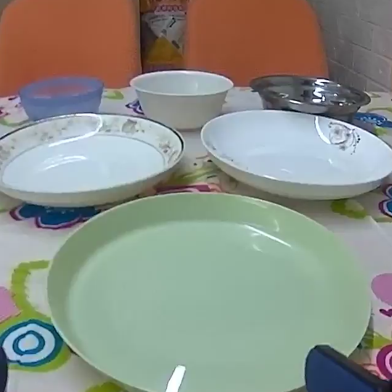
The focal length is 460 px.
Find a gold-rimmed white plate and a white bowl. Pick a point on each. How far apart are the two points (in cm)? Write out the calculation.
Gold-rimmed white plate: pixel (83, 159), depth ≈ 42.3 cm
White bowl: pixel (182, 96), depth ≈ 46.0 cm
Gap in the image plane ≈ 12.0 cm
Depth gap = 46.0 - 42.3 = 3.7 cm
Total distance = √(gap in the image plane² + depth gap²) = √(12.0² + 3.7²) = 12.6 cm
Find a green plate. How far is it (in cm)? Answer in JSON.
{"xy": [209, 296], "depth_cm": 26.7}
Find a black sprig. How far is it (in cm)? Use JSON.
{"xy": [340, 134], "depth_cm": 44.5}
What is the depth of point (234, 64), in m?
1.051
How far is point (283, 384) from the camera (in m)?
0.210
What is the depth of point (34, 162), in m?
0.414
